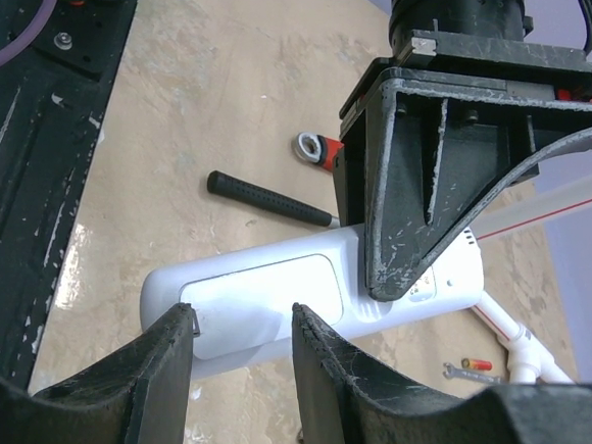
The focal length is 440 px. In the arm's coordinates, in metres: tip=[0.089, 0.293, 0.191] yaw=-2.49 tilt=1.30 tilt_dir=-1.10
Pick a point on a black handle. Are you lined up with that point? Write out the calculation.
Black handle: at (267, 199)
Where the gripper would land, going straight down: (230, 320)
Gap right in the picture ~ 0.118 m
Gap up in the picture ~ 0.154 m
Picture right, in the arm's axes = (cos(yaw), sin(yaw)) = (cos(-2.49), sin(-2.49)) = (-0.795, -0.606)
Picture up, in the arm's axes = (-sin(yaw), cos(yaw)) = (0.606, -0.795)
Move = gap right * picture right + gap up * picture up = 0.118 * (-0.795, -0.606) + 0.154 * (0.606, -0.795) = (0.000, -0.194) m
Goal = tip + move = (0.089, 0.293) + (0.000, -0.194) = (0.089, 0.099) m
Distance to move = sqrt(0.000**2 + (-0.194)**2) = 0.194 m
Lined up (within 0.02 m)? 0.194 >= 0.02, so no
